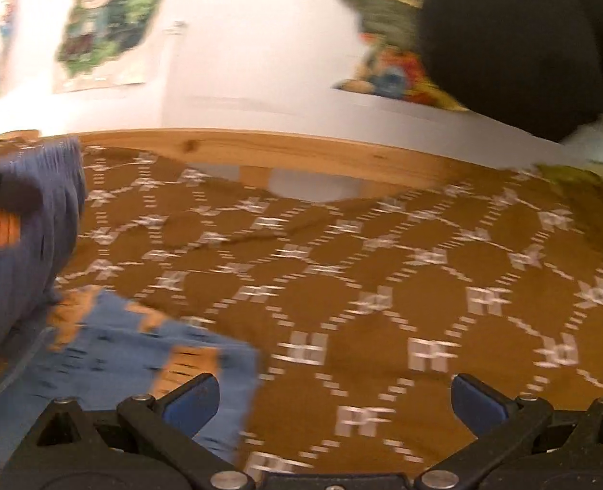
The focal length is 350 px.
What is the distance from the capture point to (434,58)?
0.325 meters

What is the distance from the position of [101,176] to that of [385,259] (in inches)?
16.34

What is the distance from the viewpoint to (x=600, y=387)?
0.174m

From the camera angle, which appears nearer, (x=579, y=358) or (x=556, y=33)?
(x=579, y=358)

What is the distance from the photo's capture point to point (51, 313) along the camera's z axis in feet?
0.903

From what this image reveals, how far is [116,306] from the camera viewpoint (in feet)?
0.953

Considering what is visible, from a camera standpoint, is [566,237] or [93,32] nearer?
[566,237]

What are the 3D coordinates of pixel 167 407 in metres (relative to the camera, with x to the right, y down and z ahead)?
(-0.039, 0.044, 0.090)

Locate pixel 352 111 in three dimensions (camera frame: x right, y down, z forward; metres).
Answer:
(0.078, -0.216, 0.550)

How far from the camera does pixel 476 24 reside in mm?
275

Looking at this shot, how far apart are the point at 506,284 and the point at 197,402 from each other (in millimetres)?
264

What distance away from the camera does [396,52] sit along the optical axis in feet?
1.720

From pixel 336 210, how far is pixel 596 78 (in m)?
0.347

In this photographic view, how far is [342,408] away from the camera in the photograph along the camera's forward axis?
221mm

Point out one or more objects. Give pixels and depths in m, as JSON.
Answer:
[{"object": "pants", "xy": [105, 348], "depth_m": 0.250}, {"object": "bedspread", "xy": [379, 271], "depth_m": 0.320}]

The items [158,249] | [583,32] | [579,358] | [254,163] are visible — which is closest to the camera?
[579,358]

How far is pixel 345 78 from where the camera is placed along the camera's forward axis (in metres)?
0.542

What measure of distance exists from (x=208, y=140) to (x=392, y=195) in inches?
11.03
